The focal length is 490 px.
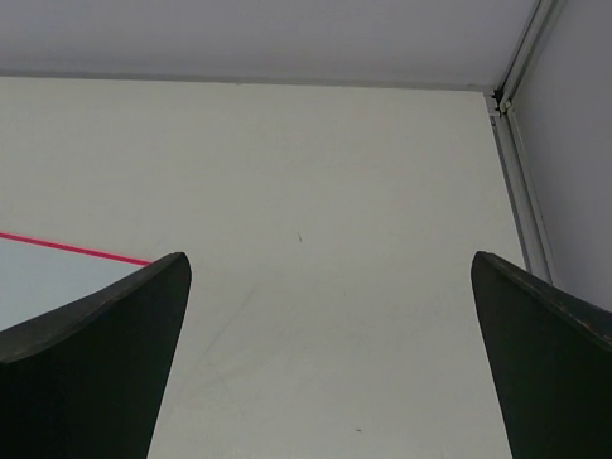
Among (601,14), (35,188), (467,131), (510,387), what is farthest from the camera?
(467,131)

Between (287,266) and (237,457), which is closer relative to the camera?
(237,457)

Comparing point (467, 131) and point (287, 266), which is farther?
point (467, 131)

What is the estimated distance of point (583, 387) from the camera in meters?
0.083

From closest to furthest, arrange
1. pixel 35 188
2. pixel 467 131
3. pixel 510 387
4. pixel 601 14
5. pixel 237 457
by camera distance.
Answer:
pixel 510 387 < pixel 237 457 < pixel 601 14 < pixel 35 188 < pixel 467 131

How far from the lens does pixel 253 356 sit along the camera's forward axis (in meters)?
0.563

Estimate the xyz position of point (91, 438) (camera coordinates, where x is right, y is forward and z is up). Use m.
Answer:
(-0.040, 0.095, -0.039)

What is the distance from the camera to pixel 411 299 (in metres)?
0.598

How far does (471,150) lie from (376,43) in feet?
0.725

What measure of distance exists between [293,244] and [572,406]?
1.825 feet

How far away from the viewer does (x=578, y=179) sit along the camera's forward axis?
0.603m

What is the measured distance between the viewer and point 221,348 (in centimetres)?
56.7

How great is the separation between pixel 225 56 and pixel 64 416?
2.501 feet

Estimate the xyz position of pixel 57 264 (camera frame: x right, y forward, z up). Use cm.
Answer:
(-30.7, 62.5, -4.2)

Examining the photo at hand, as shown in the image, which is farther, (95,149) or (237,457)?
(95,149)

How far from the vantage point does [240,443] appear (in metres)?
0.516

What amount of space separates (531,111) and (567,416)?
2.433ft

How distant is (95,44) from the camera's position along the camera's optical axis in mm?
768

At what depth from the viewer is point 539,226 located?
67.4 centimetres

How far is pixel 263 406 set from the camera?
1.751 ft

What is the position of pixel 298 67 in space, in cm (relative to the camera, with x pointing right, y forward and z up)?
(-1.2, 79.0, 26.4)

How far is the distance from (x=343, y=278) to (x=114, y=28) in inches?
20.21

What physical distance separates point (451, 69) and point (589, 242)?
360mm
